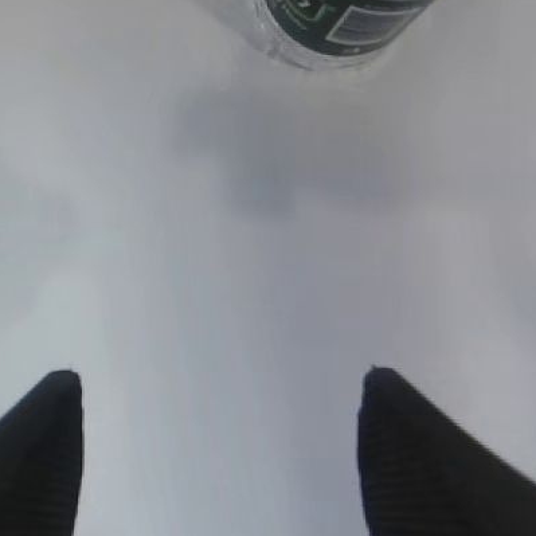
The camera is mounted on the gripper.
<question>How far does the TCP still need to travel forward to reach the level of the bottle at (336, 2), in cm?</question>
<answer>9.6 cm</answer>
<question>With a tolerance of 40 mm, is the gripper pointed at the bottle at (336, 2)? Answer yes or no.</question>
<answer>no</answer>
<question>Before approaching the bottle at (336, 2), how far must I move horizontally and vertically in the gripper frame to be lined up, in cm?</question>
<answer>3.2 cm to the right and 6.9 cm up</answer>
